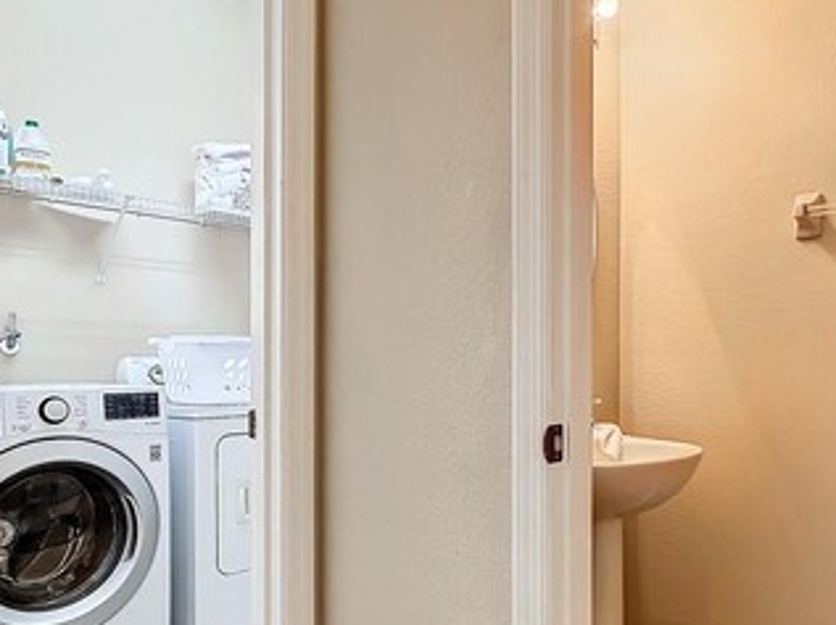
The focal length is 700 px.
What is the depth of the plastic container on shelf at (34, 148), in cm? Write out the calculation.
Endpoints: (32, 119), (32, 176)
True size ≈ 19.0 cm
Size in the image = 176 − 119 = 57 px
Distance = focal length × true size / size in the image = 700 × 19.0 / 57 = 233.3 cm
